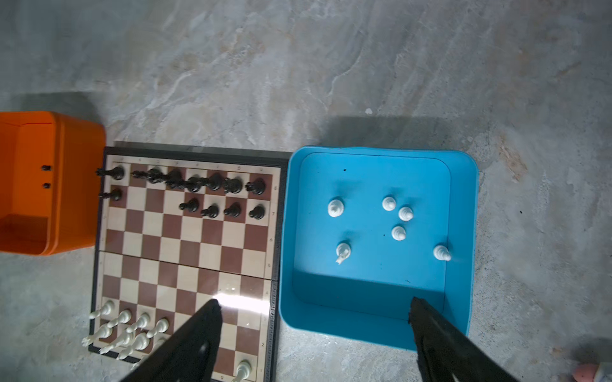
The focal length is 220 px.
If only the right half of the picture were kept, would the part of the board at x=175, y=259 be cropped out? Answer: yes
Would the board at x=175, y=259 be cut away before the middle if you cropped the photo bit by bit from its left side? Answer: yes
